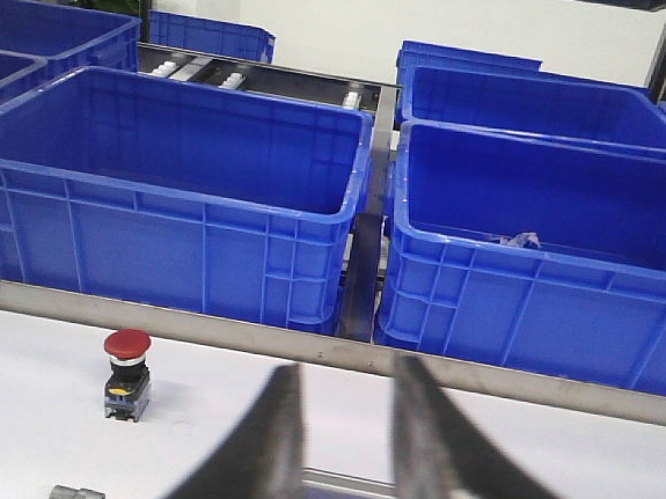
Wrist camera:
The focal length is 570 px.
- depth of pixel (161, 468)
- 474 mm
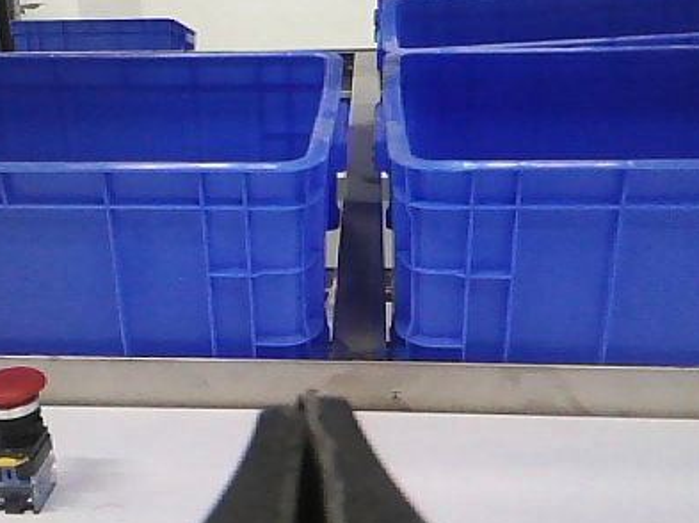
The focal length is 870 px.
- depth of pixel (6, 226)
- 579 mm
